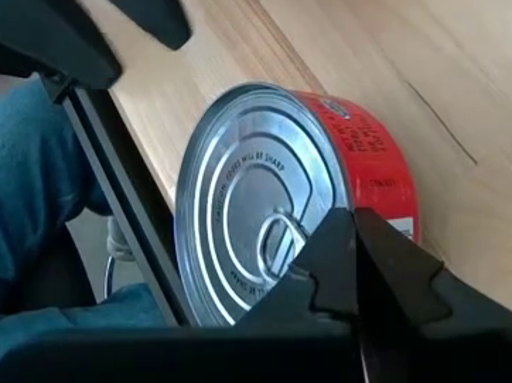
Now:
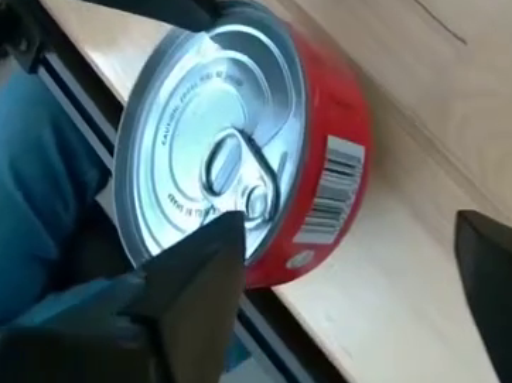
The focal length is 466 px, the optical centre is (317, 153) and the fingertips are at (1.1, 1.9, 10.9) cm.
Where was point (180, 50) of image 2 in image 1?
[222, 124]
